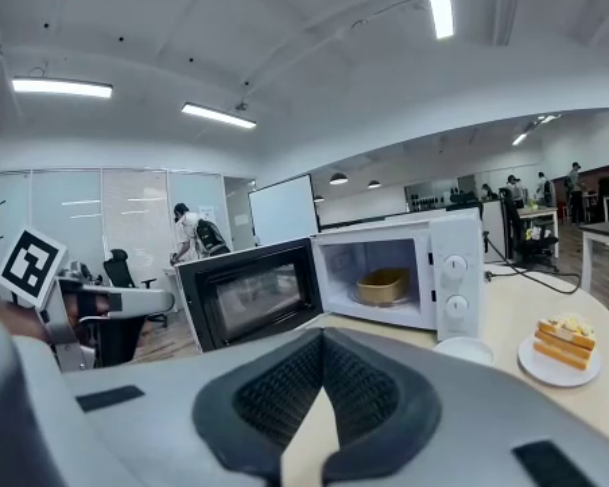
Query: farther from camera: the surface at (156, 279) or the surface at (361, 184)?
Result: surface at (361, 184)
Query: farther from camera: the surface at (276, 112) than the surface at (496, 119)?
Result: yep
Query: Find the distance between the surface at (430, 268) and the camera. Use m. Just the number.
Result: 0.35
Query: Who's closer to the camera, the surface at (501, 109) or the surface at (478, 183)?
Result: surface at (501, 109)
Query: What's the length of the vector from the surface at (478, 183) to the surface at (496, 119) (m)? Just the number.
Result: 1.65
